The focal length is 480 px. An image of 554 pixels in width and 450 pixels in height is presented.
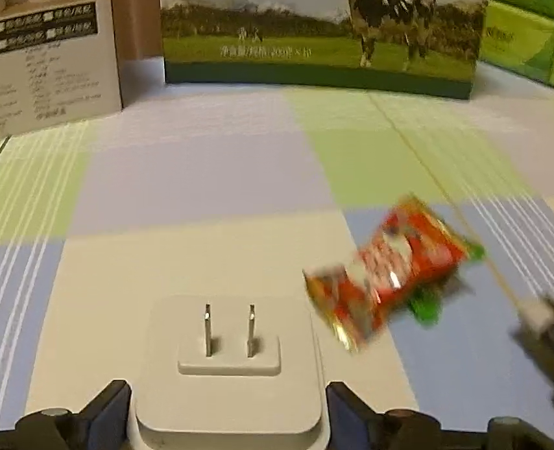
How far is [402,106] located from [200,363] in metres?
0.310

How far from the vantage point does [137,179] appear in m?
0.275

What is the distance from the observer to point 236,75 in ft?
1.280

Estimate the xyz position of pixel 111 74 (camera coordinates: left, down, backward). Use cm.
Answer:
(11.7, -11.2, -32.9)

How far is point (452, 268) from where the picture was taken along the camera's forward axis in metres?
0.194

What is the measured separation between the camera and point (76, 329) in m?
0.184

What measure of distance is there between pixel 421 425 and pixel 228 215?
17.3 centimetres

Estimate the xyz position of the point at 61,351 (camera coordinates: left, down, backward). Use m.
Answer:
(0.085, 0.049, -0.175)

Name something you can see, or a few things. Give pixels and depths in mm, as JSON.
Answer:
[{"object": "white plug adapter", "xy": [228, 380], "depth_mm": 135}, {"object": "checked counter", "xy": [177, 199], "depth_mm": 261}]

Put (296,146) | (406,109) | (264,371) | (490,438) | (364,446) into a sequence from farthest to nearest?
(406,109)
(296,146)
(264,371)
(364,446)
(490,438)

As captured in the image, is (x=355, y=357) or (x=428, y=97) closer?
(x=355, y=357)

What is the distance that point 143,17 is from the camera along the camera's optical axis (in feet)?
3.523

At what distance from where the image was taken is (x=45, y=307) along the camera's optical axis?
0.192 meters

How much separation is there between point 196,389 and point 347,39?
12.75 inches

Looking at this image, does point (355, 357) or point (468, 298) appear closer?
point (355, 357)

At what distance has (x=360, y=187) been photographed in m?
0.281

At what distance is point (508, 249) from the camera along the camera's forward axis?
0.244 metres

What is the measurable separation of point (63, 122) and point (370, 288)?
0.850ft
